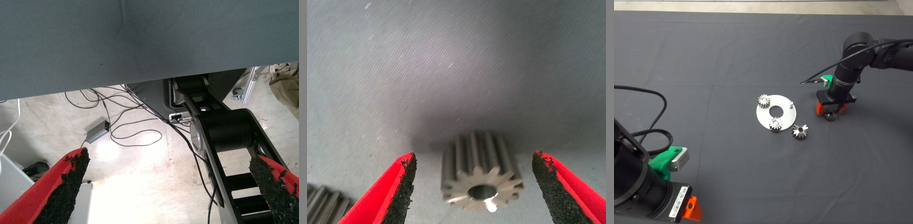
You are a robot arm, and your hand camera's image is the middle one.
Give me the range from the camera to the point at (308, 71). 0.076 m.
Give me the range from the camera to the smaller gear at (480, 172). 0.081 m.
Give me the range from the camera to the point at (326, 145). 0.101 m.
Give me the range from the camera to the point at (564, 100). 0.089 m.
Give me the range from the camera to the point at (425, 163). 0.112 m.
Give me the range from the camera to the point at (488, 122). 0.095 m.
